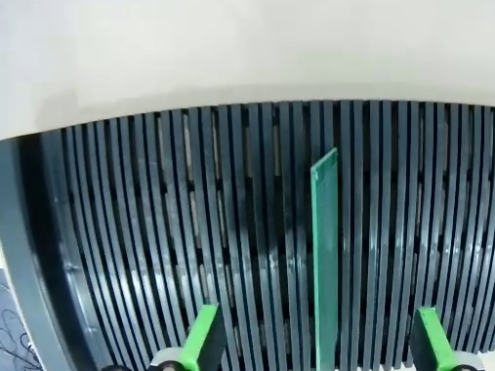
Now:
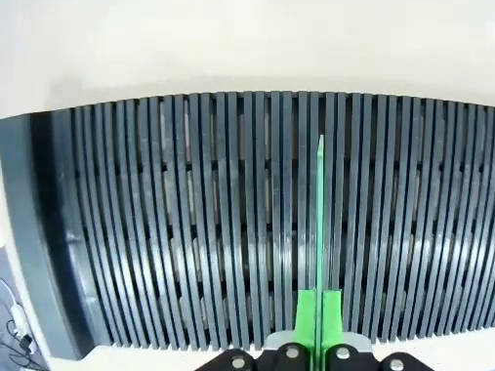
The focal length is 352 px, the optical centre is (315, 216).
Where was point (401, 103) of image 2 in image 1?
[424, 109]
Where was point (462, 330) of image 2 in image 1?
[490, 348]
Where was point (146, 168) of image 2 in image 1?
[145, 191]
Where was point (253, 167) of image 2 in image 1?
[262, 185]
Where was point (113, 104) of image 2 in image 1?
[106, 123]
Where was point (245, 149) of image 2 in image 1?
[252, 166]
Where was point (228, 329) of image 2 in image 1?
[241, 358]
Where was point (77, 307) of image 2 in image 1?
[79, 337]
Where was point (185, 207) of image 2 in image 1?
[189, 231]
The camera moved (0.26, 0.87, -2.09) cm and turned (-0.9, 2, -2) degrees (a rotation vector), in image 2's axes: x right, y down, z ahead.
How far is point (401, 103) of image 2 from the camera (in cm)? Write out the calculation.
Same point in image 1: (424, 109)
Lens distortion: too large to triangulate
Depth ≈ 20.4 cm
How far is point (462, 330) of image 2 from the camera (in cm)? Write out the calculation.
Same point in image 1: (490, 348)
Lens distortion: too large to triangulate
Depth ≈ 26.4 cm
